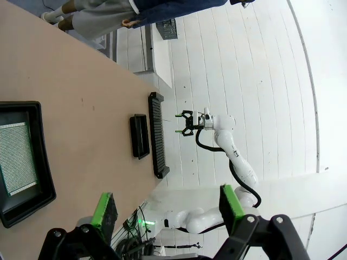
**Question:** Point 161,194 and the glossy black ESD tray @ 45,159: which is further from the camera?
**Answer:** Point 161,194

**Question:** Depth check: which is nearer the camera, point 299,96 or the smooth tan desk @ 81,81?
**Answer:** The smooth tan desk @ 81,81

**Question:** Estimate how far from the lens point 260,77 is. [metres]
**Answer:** ~2.06 meters

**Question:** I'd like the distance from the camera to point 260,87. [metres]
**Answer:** ~2.07 meters

